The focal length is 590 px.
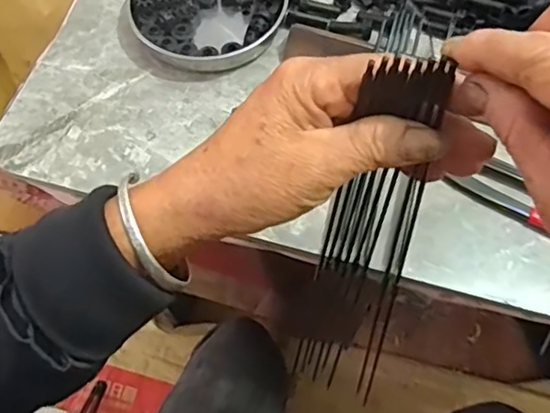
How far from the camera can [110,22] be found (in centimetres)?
52.2

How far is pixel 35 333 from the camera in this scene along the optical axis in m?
0.267

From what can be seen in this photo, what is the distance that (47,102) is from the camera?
0.490 metres

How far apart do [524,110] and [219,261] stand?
1134 mm

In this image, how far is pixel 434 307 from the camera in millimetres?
1222

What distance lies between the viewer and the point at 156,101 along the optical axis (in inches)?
19.30

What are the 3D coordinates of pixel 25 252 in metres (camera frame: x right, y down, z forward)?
(-0.114, 0.019, 0.274)

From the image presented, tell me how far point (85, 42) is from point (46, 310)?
0.323 m

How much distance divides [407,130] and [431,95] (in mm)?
19

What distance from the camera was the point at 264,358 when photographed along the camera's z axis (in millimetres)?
663

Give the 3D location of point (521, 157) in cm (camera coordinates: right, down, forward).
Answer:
(8.7, -1.9, 21.0)

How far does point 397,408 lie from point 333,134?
39.88 inches

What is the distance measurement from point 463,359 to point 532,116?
107.8 cm

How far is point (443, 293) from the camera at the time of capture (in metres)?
0.441

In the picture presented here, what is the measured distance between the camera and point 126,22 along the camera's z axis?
52.3cm

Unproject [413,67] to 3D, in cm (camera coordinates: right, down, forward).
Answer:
(5.6, -5.7, 23.2)

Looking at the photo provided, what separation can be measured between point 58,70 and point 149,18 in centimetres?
9.3

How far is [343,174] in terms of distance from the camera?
252 mm
